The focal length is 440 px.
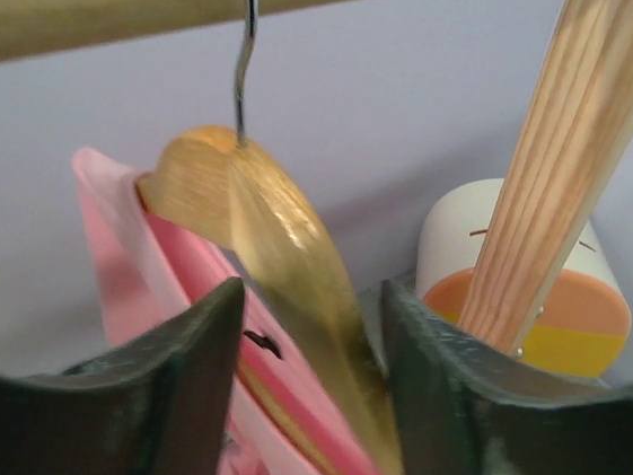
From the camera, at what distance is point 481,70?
1.851 feet

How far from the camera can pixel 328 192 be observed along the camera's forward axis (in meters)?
0.576

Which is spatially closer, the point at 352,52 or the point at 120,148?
the point at 120,148

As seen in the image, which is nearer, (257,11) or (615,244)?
(257,11)

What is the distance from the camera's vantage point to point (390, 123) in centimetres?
55.4

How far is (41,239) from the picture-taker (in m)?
0.429

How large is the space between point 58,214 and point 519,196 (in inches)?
15.89

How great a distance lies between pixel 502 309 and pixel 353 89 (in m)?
0.309

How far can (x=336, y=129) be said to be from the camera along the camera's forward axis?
52.1 cm

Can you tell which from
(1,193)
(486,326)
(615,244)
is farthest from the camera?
(615,244)

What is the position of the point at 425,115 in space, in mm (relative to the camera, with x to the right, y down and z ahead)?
(142, -158, 571)

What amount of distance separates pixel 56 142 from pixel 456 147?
49.8 cm

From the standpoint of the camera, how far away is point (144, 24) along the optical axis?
0.278 ft

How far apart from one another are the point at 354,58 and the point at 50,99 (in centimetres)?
29.6

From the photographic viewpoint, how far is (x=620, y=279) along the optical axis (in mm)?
584

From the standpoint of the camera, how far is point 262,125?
18.64 inches

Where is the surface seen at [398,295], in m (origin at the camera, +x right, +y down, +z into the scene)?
(0.025, 0.018, 0.136)

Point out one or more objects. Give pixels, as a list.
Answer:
- wooden hanger [283, 232]
